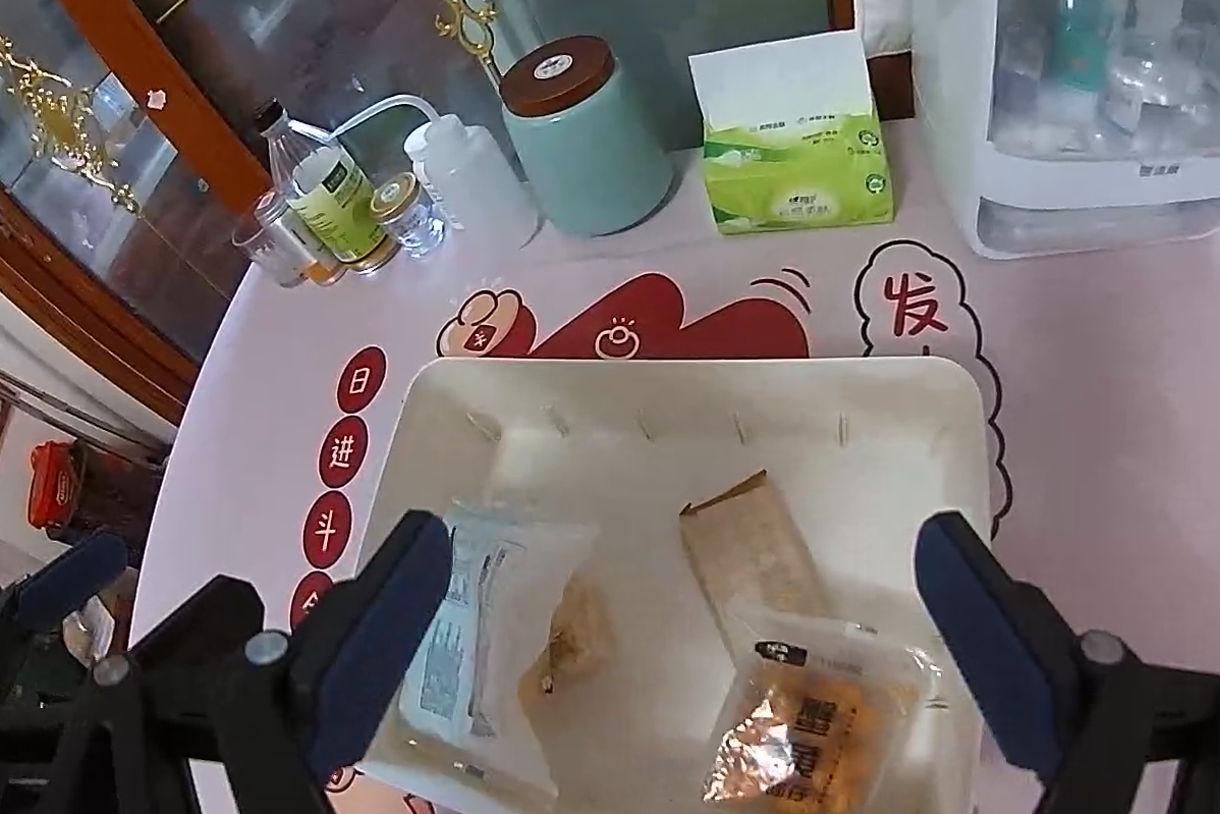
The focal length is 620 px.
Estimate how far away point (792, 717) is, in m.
0.237
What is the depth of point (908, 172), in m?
0.458
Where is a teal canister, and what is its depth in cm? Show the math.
Position in the image: (598, 167)
Opposite edges: (523, 168), (641, 107)
Size in pixels = sqrt((641 - 523)**2 + (168 - 107)**2) = 133 px
Actual size ~ 9.9 cm
Depth = focal length * actual size / size in pixels = 620 * 9.9 / 133 = 46.2 cm
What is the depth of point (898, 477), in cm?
33.5
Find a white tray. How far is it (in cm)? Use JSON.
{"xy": [870, 448], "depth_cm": 34.4}
